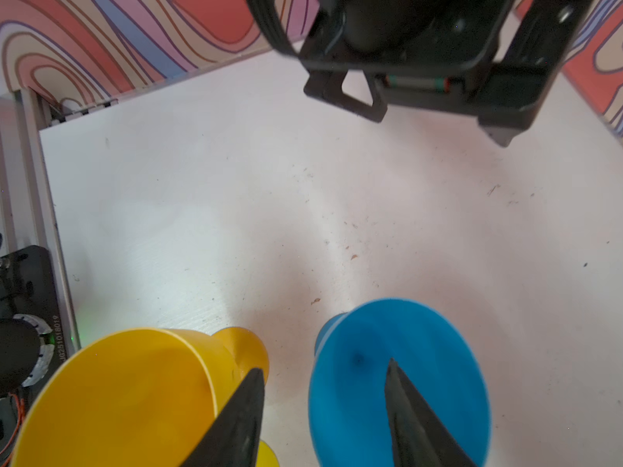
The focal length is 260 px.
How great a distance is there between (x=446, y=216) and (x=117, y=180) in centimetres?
40.2

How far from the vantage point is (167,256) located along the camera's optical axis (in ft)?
0.982

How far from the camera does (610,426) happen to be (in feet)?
0.843

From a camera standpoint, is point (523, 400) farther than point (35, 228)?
No

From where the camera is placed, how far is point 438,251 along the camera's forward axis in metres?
0.304

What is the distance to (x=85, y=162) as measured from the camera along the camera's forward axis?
13.00 inches

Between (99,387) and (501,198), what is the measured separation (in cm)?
41.4

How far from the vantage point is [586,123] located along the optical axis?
1.176ft

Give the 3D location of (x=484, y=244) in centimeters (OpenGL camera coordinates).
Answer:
(20.8, -1.3, -30.7)

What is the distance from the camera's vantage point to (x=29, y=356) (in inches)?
9.67

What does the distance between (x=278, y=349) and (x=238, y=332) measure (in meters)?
0.045

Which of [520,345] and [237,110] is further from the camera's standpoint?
[237,110]

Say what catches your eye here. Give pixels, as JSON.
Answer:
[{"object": "blue wine glass", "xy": [355, 381]}]

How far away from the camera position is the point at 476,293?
291 mm

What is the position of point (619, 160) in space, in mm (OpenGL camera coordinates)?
(421, 94, -343)

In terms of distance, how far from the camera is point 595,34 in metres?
0.363

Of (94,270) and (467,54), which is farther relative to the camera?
(94,270)

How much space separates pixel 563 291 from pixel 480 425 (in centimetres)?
28.1
